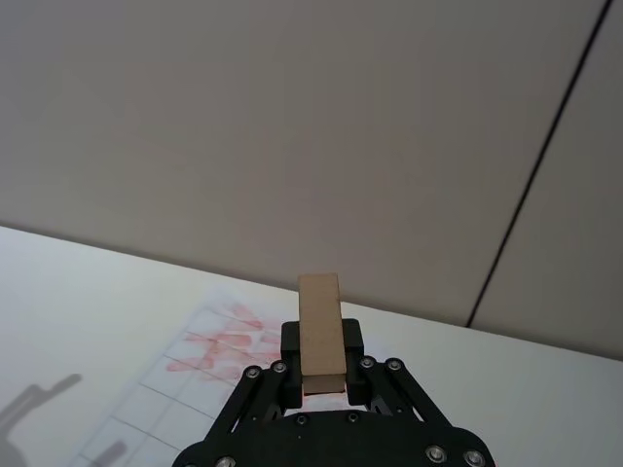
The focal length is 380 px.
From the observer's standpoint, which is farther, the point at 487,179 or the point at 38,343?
the point at 38,343

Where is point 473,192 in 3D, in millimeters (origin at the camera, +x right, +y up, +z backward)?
(140, 35, -324)

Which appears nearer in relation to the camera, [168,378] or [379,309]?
[168,378]

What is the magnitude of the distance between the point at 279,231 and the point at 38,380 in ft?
0.859

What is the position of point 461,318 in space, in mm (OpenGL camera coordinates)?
(167, -93, -417)

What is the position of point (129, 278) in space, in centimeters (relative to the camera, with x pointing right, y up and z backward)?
(-20.8, -5.2, -44.4)

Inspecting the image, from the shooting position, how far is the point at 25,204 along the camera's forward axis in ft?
1.642

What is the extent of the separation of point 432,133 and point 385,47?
0.075 m

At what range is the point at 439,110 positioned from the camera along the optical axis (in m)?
0.291

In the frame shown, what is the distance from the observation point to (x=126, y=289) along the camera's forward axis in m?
0.432

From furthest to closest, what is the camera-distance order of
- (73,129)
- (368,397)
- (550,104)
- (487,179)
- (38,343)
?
(73,129) → (38,343) → (487,179) → (550,104) → (368,397)

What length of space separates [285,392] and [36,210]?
1.663ft

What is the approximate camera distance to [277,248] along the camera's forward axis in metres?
0.427

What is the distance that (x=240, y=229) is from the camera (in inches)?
16.67

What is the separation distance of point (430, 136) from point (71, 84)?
339mm

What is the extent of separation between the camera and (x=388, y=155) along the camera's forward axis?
32.5 cm

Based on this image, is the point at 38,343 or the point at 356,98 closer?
the point at 356,98

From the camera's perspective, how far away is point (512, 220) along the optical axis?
0.331 m

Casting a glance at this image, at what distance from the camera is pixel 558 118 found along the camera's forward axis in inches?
10.69

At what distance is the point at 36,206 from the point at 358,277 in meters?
0.425

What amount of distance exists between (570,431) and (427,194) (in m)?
0.239

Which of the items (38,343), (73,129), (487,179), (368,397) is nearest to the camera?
(368,397)

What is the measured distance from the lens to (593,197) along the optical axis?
299 mm
